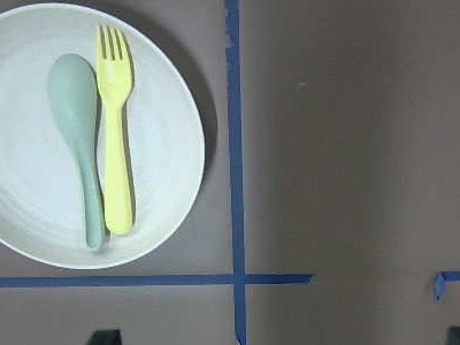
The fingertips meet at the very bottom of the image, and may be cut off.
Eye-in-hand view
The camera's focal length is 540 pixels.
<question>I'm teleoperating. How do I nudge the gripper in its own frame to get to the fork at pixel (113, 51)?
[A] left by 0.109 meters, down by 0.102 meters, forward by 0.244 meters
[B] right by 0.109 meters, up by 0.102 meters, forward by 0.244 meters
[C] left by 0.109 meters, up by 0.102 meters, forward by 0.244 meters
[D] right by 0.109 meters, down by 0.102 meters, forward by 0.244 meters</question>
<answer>[C]</answer>
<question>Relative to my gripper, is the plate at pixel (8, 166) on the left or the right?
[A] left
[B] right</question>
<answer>[A]</answer>
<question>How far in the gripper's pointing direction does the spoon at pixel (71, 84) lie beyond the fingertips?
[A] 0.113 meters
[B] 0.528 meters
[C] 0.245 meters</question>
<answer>[C]</answer>
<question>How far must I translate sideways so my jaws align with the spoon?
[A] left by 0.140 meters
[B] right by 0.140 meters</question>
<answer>[A]</answer>
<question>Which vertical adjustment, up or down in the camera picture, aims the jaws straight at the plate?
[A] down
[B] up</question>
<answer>[B]</answer>
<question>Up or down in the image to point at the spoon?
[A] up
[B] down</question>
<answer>[A]</answer>
